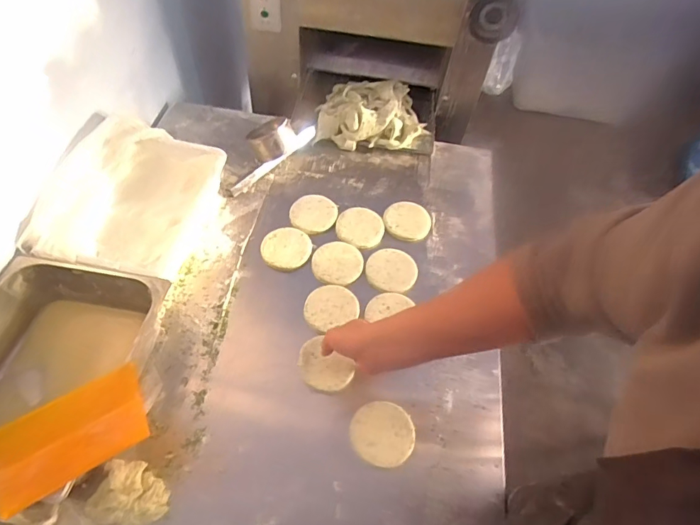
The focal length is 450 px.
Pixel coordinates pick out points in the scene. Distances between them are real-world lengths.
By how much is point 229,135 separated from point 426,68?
1.829ft

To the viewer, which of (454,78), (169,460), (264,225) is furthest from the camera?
(454,78)

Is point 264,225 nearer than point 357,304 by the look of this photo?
No

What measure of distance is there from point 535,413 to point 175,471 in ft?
4.13

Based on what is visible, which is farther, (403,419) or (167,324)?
(167,324)

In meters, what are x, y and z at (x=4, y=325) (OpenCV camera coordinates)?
(-0.555, 0.102, 0.701)

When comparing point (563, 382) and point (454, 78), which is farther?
point (563, 382)

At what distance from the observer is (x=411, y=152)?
105.4 cm

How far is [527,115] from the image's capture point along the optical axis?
7.281 ft

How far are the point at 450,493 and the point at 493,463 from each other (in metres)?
0.08

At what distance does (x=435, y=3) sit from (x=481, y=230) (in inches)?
22.13

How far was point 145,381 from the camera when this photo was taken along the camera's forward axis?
2.276ft

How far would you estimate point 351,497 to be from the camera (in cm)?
63.7

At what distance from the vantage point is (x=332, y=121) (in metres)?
1.04

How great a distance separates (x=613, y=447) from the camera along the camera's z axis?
307mm

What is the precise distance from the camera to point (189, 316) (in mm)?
779

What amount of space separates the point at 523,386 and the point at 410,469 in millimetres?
1014

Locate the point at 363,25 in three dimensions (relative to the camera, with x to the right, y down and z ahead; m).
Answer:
(0.038, -0.685, 1.291)

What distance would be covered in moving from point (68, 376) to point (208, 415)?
268mm

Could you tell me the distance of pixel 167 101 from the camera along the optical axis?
1121 mm

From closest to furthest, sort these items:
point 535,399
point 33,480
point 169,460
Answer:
point 33,480 < point 169,460 < point 535,399

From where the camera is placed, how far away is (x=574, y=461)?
148.1cm

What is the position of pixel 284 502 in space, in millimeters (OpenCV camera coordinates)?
(-94, 345, 638)
